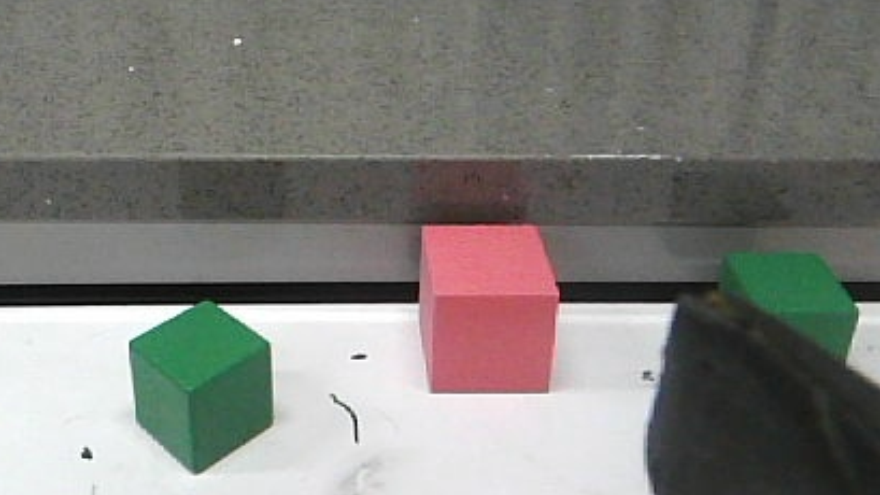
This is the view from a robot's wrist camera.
Working up from the photo's lower edge, would the green cube at (201, 366) be met later than the large red cube at (487, 280)?
=> no
Suppose a calibration error shifted a marker from the large red cube at (487, 280) to the green cube at (201, 366). In which direction is the shift, right or left?
=> left
If a spotlight sweeping sideways lit the large red cube at (487, 280) first and then the green cube at (201, 366), which way was it moving, left or right?
=> left
If the picture loses rows of pixels from its top, does the green cube at (201, 366) outlast the large red cube at (487, 280)?
=> yes
